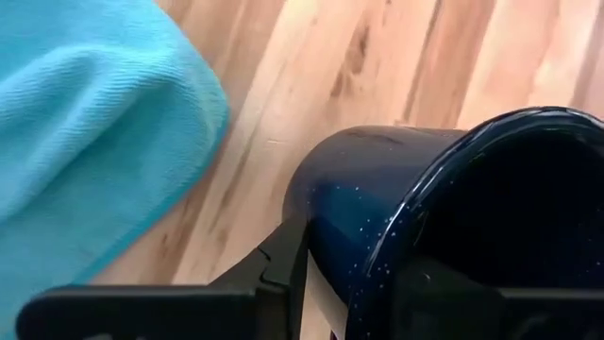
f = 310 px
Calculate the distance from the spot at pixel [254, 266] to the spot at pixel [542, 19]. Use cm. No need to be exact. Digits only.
27
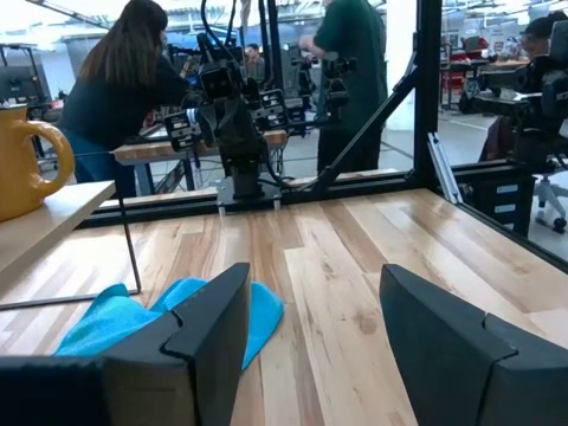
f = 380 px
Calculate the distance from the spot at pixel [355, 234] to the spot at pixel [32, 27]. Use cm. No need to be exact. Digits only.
530
